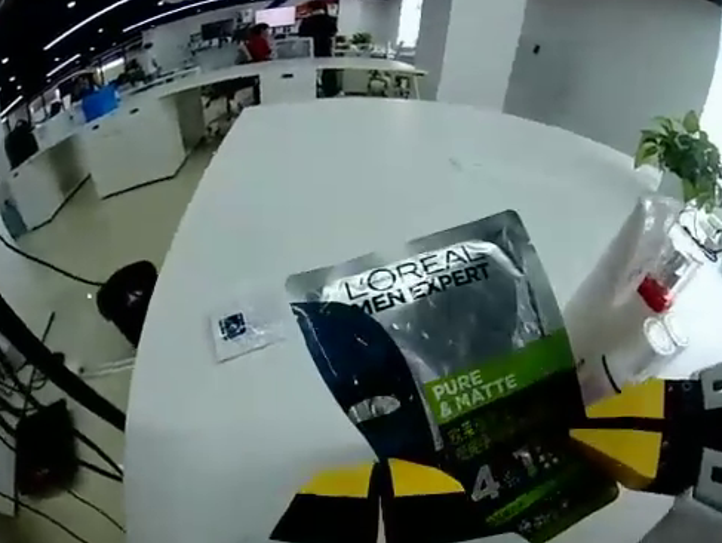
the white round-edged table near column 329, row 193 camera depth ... 424 mm.
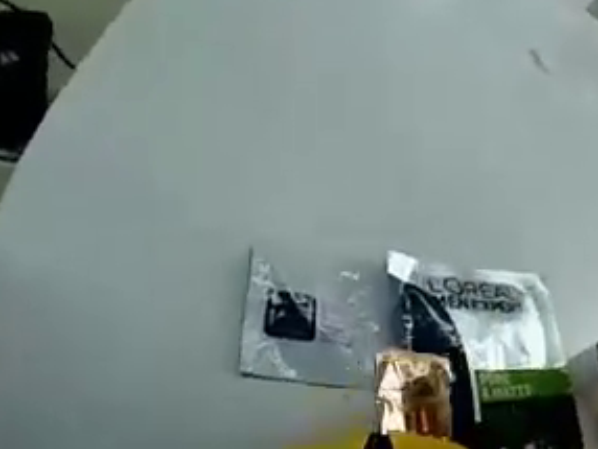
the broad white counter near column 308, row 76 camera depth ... 299 mm.
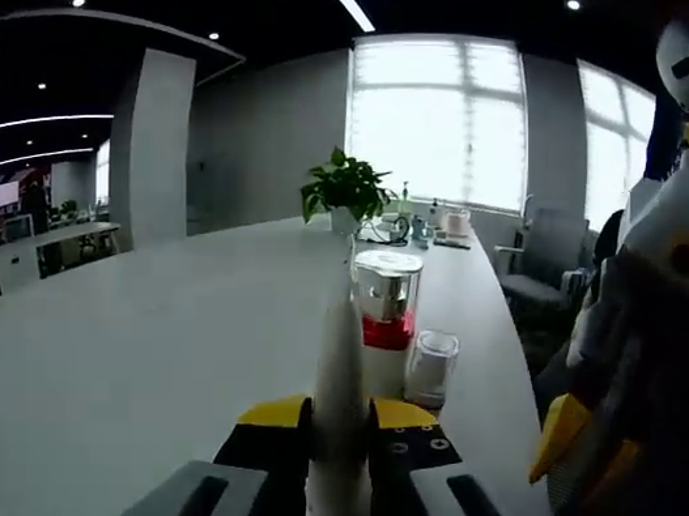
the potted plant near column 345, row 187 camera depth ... 1108 mm.
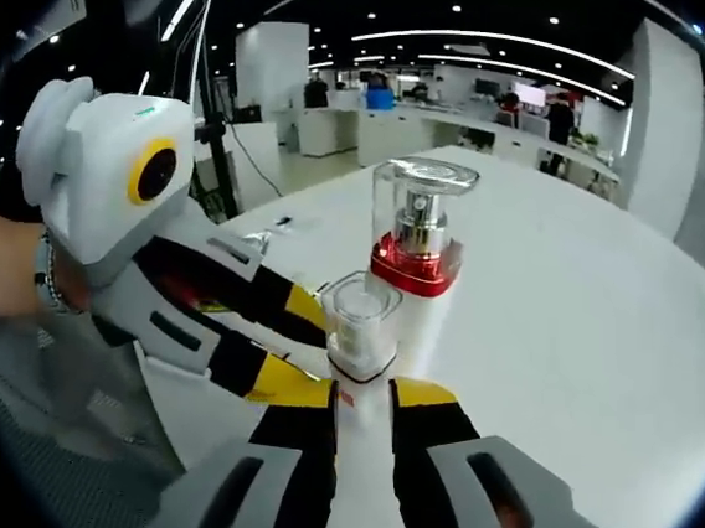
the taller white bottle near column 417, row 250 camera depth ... 105 mm.
